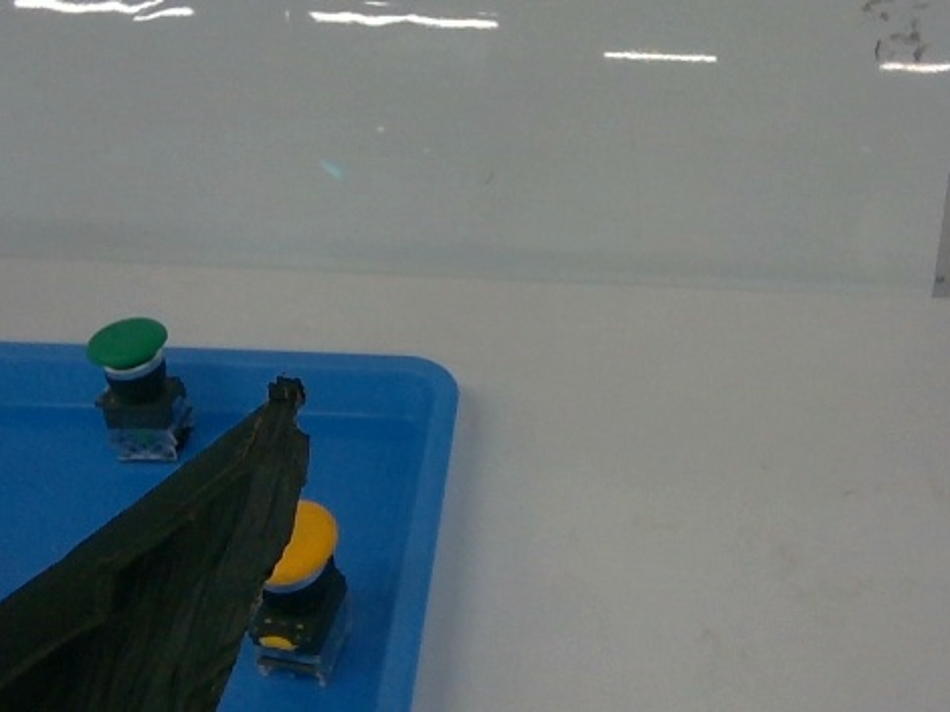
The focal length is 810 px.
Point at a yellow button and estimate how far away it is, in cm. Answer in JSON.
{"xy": [312, 545], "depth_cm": 32.1}
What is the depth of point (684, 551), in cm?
42.4
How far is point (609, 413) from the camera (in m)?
0.51
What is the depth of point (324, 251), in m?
0.66
